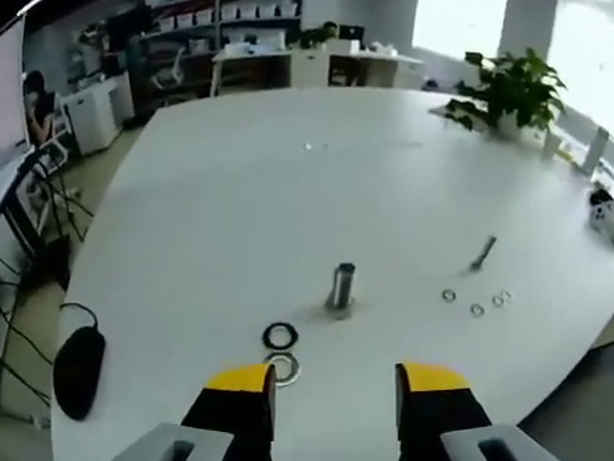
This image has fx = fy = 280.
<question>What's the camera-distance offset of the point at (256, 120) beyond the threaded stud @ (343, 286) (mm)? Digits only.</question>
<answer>466</answer>
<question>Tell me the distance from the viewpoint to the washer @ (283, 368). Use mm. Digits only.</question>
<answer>240</answer>
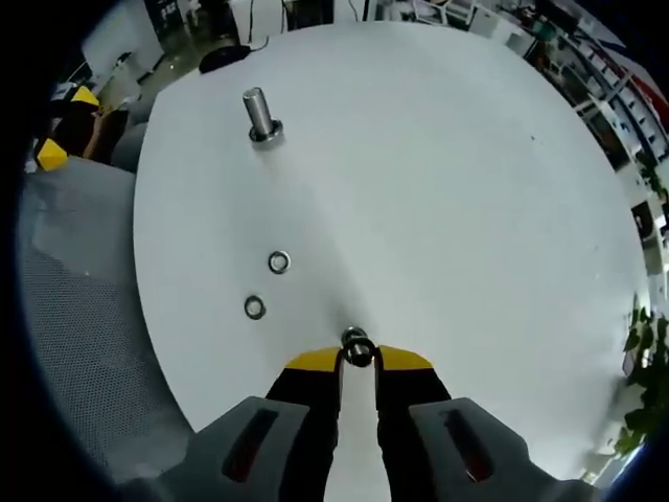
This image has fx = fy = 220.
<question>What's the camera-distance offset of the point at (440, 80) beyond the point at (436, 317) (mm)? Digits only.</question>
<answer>87</answer>
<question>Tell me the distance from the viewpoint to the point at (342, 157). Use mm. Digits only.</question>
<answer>198</answer>
